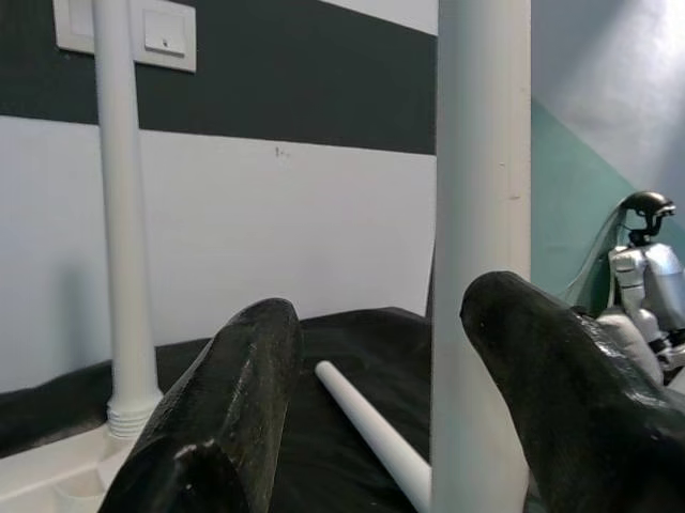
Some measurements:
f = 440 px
What distance separates the surface at 340,483 from the camera?
approximately 16.6 inches
What distance separates the surface at 375,310 from the camera?
approximately 31.7 inches
What distance separates the surface at 547,419 from the camera?
approximately 2.7 inches
What distance separates the surface at 259,326 from the camera?
approximately 3.2 inches
What distance separates the surface at 111,84 from the camera?
approximately 13.5 inches
What distance separates the surface at 605,381 from the camera?
approximately 2.4 inches
Check whether the distance from the camera to the surface at 269,166 is below 20 inches. Answer yes or no.
no
